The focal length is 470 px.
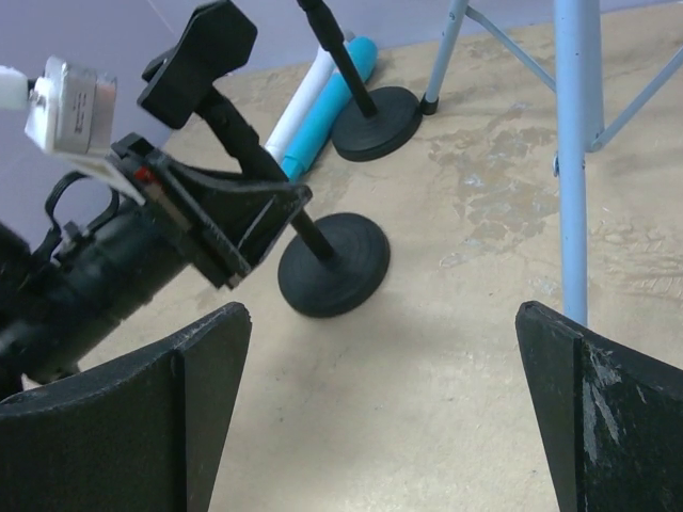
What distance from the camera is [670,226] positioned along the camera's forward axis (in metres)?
0.313

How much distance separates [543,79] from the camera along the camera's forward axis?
42.6cm

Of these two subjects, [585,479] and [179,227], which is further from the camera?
[179,227]

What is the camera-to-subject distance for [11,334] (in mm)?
267

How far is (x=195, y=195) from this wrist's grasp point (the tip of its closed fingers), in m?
0.183

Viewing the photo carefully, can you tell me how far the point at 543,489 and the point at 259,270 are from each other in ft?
1.083

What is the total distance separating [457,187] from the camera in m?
0.430

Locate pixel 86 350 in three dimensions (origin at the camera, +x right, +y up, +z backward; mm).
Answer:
(-152, -57, -292)

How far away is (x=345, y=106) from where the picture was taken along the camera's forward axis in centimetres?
56.6

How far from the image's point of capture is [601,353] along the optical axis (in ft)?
0.302

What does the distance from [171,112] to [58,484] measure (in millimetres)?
256

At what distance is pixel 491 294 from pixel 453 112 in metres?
0.233

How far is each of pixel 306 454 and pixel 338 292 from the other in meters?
0.132

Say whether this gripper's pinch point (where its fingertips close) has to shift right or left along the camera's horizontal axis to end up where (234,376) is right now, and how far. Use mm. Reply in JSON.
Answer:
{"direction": "left", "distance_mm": 45}

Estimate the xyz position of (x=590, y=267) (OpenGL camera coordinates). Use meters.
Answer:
(0.184, -0.008, -0.325)

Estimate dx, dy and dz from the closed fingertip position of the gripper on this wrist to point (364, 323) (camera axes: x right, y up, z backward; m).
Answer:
(0.007, -0.040, -0.242)

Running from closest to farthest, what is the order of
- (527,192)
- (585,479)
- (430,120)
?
(585,479), (527,192), (430,120)

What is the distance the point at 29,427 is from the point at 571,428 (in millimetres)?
103

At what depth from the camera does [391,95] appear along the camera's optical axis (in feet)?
1.748

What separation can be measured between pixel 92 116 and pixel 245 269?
0.415 feet

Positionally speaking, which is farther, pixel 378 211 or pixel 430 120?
pixel 430 120

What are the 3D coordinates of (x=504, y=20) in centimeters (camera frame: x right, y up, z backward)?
(19.9, 28.8, -55.0)

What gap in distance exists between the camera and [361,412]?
0.347 metres

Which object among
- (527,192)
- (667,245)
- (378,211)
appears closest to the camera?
(667,245)

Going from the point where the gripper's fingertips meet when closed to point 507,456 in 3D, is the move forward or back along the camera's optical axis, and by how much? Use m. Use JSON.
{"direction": "forward", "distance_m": 0.133}

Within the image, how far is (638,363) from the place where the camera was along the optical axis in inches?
3.43

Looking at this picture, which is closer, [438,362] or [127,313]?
[127,313]
